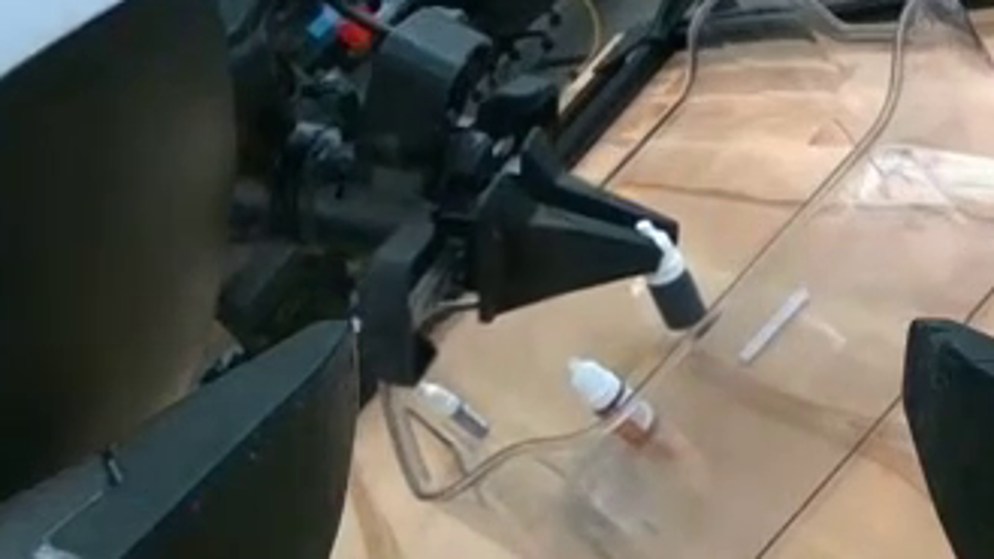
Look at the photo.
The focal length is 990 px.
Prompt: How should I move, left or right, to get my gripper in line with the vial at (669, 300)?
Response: right

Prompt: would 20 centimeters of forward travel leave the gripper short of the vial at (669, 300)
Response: yes

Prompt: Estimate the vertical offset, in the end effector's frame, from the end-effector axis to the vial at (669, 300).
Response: down 12.7 centimeters

